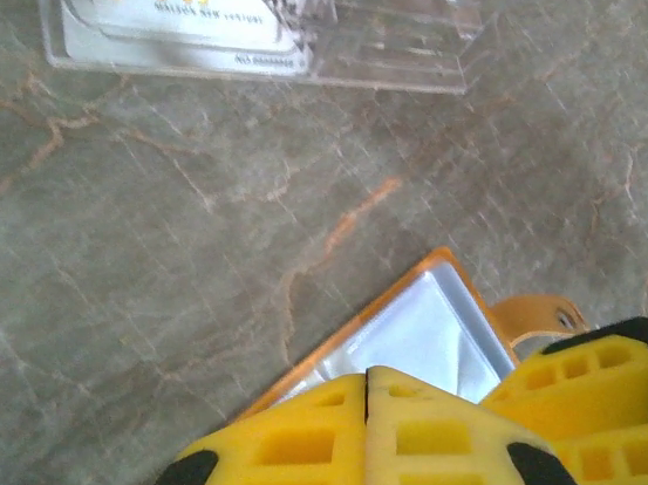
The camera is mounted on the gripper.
the silver VIP card at pixel (x=188, y=4) horizontal offset from tool tip: Left 7 centimetres
the silver VIP card at pixel (x=188, y=4) forward distance from tips along the gripper's pointing direction: 11 centimetres
